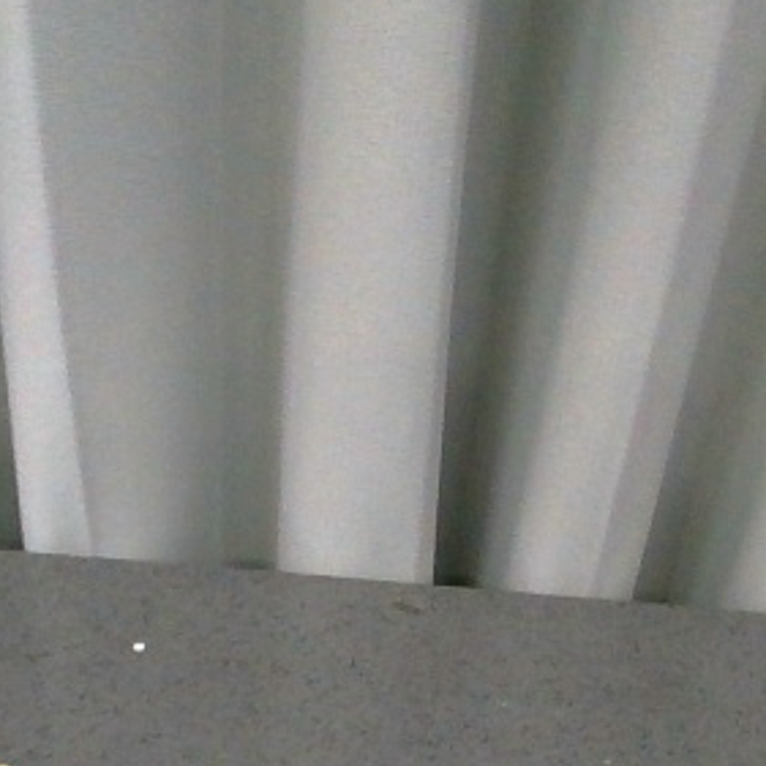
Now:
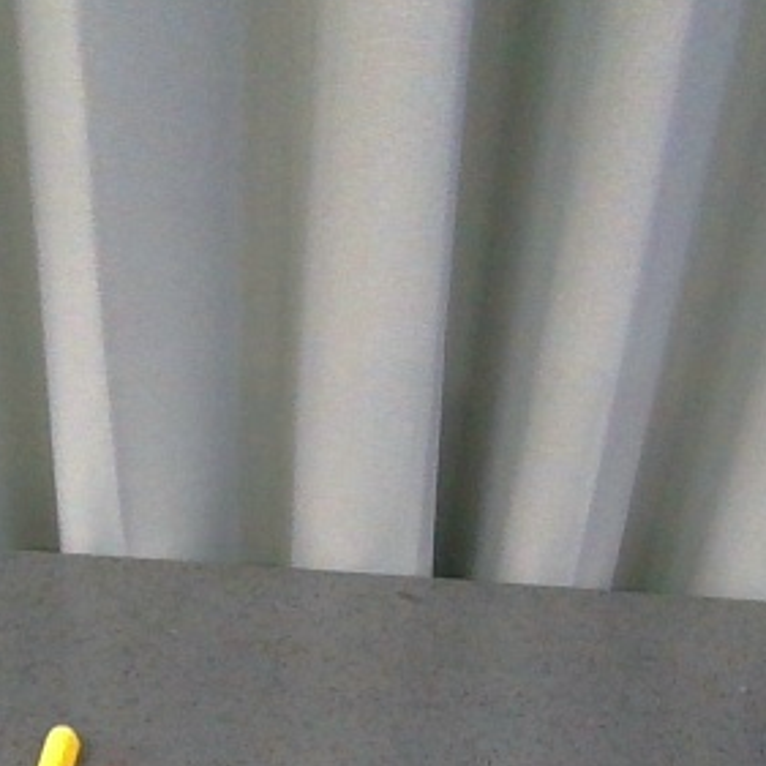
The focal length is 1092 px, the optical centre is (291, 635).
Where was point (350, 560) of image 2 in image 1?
[341, 562]
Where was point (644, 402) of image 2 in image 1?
[676, 393]
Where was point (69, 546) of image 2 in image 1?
[30, 543]
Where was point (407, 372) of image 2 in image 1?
[406, 357]
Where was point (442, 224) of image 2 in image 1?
[448, 188]
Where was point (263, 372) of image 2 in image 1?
[245, 353]
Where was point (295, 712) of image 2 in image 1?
[271, 748]
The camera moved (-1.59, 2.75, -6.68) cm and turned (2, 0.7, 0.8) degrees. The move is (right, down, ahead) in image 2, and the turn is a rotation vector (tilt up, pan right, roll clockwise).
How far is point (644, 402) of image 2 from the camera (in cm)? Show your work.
In image 1: (676, 393)
Lens distortion: small
Corrected for the turn = (676, 393) rotated by (-2, -0.7, -0.8) degrees = (655, 428)
Shift in y = 428 − 402 = 26 px
Pixels from centre = 428 − 635 = -207 px
Depth = (focal length × move down − pixels from centre × move ahead) ÷ shift = (1092 × 2.75 − (-207) × (-6.68)) ÷ 26 = (3003 − 1382.76) ÷ 26 = 1620.24 ÷ 26 = 62.3 cm
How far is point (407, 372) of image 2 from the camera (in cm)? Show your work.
In image 1: (406, 357)
Lens distortion: small
Corrected for the turn = (406, 357) rotated by (-2, -0.7, -0.8) degrees = (388, 396)
Shift in y = 396 − 372 = 24 px
Pixels from centre = 396 − 635 = -239 px
Depth = (focal length × move down − pixels from centre × move ahead) ÷ shift = (1092 × 2.75 − (-239) × (-6.68)) ÷ 24 = (3003 − 1596.52) ÷ 24 = 1406.48 ÷ 24 = 58.6 cm
